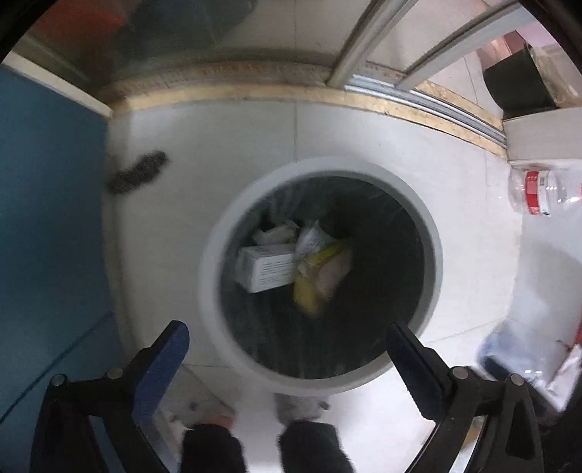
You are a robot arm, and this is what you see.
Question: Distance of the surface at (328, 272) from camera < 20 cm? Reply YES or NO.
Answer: NO

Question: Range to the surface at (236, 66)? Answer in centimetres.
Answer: 41

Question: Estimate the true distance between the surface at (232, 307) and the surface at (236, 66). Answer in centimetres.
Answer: 48

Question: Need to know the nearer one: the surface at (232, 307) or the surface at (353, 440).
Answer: surface at (232, 307)

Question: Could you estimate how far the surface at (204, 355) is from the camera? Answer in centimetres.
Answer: 49

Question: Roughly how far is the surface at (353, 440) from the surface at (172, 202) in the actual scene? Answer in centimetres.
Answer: 96

